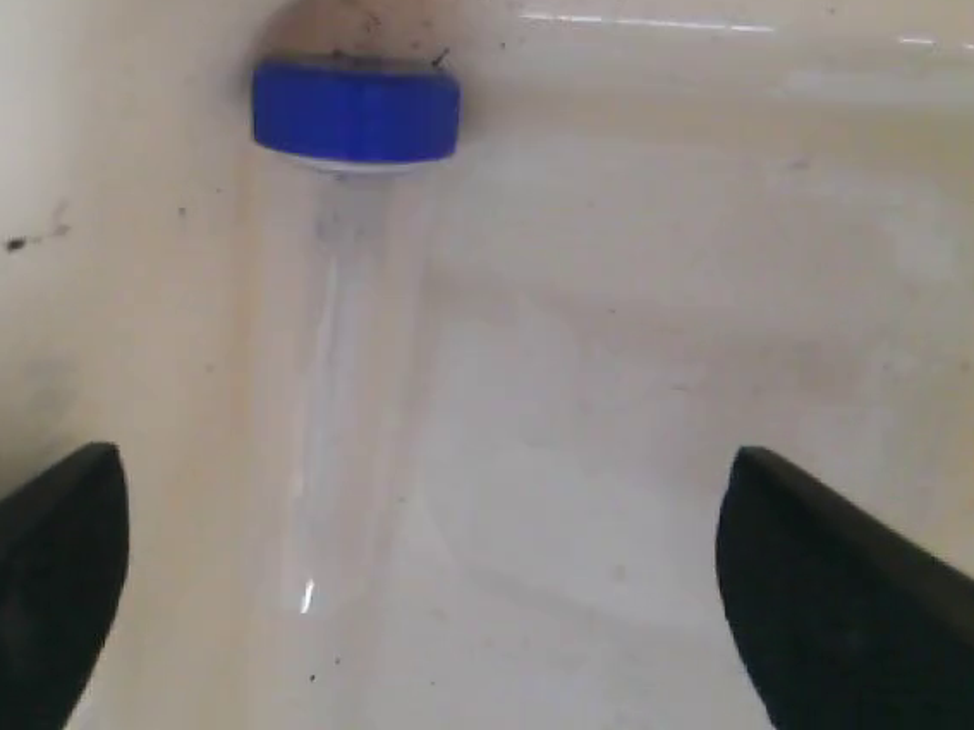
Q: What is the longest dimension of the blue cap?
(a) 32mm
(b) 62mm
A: (a)
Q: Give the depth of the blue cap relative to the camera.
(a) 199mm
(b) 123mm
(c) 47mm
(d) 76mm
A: (b)
